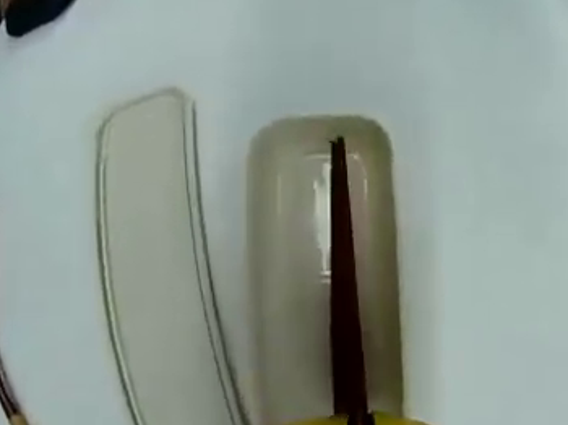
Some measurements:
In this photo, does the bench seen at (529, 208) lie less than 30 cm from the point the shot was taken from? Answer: yes
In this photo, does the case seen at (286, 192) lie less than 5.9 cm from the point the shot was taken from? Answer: no
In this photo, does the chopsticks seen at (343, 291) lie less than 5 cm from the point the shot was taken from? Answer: no
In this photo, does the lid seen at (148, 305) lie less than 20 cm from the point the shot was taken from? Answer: yes
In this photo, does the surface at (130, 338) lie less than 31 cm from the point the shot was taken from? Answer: yes
